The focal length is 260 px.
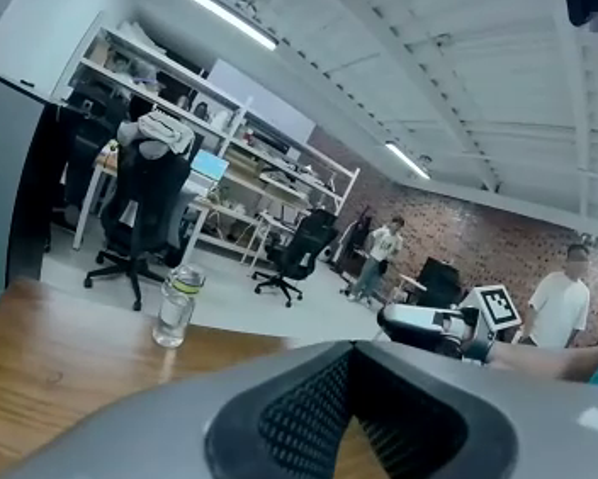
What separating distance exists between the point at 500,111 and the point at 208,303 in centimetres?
433.7

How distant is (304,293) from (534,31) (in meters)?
4.230

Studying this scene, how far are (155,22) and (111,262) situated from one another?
4328 millimetres

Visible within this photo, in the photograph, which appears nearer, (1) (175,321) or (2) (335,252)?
(1) (175,321)

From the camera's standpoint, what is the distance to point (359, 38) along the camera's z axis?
277.4 centimetres

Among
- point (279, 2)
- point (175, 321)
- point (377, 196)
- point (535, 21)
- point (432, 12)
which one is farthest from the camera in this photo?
point (377, 196)

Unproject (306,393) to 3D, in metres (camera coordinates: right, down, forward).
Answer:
(0.001, 0.050, 0.077)

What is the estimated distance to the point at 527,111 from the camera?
2223mm

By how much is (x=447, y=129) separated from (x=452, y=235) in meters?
2.039

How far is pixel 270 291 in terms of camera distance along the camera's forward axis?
3.383 meters

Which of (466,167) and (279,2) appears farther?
(466,167)

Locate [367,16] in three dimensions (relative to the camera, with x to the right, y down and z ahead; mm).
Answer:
(702, -2641, 2312)

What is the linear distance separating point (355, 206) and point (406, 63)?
11.388ft

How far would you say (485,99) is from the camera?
2.556 meters

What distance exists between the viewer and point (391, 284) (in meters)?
4.916

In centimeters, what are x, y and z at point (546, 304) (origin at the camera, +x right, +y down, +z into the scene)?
(244.4, 72.3, 182.1)

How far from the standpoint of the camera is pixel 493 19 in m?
1.510

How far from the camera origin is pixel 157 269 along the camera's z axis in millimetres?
2628

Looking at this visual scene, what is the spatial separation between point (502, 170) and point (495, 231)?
1177mm

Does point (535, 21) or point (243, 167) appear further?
point (243, 167)

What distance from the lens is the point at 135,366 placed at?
565 mm

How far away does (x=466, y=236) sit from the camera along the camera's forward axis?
4.116 meters

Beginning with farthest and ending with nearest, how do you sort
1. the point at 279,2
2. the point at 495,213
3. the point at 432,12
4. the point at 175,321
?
the point at 495,213, the point at 279,2, the point at 432,12, the point at 175,321
